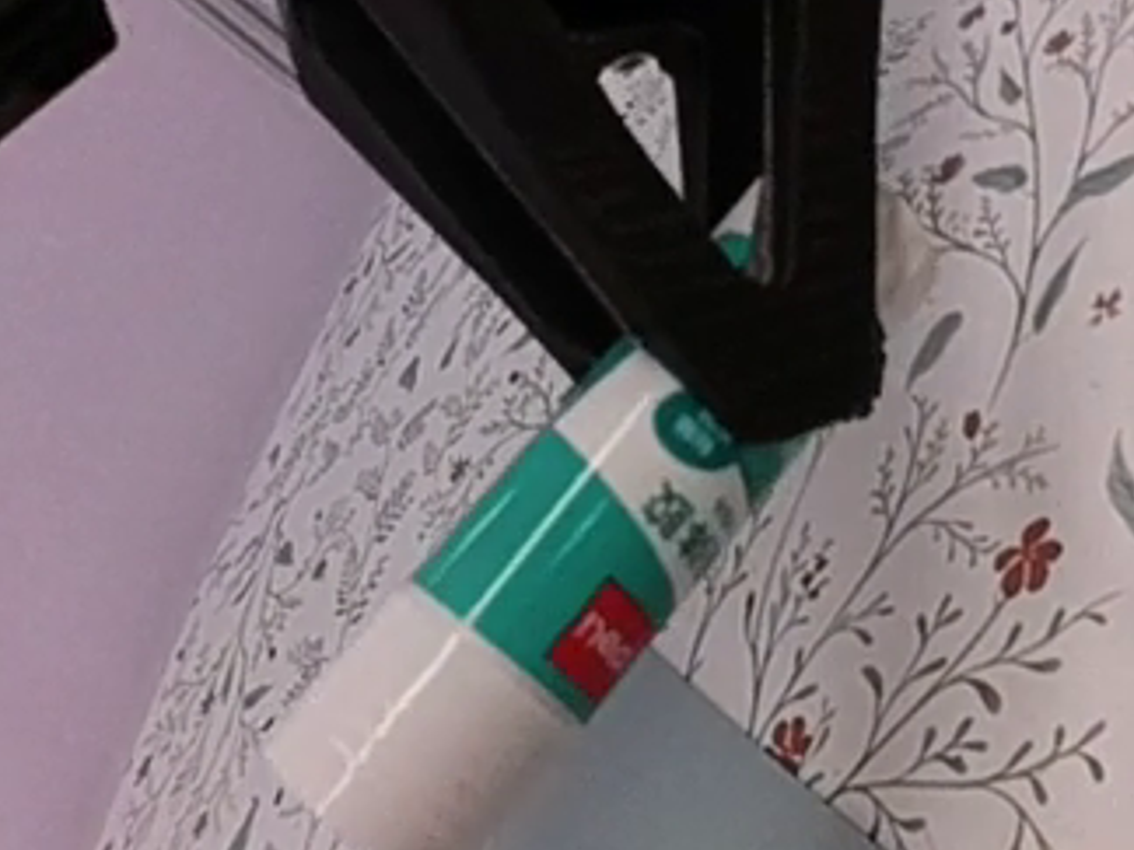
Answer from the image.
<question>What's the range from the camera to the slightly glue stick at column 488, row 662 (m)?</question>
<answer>0.104 m</answer>
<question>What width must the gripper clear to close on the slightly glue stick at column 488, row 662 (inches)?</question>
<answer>0.8 in</answer>
